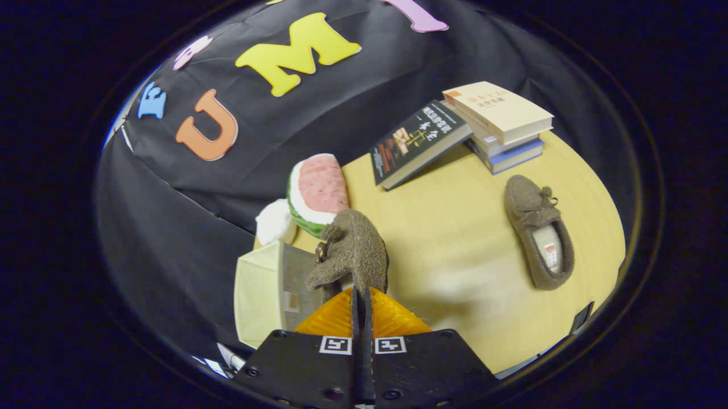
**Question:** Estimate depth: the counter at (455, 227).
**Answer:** 32.6 centimeters

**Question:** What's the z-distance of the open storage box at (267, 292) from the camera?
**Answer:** 36.0 centimeters

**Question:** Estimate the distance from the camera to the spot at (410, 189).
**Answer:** 43.1 centimeters

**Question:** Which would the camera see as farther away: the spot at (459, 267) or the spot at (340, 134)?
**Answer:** the spot at (340, 134)

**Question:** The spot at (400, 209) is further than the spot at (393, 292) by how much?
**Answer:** 10.4 centimeters

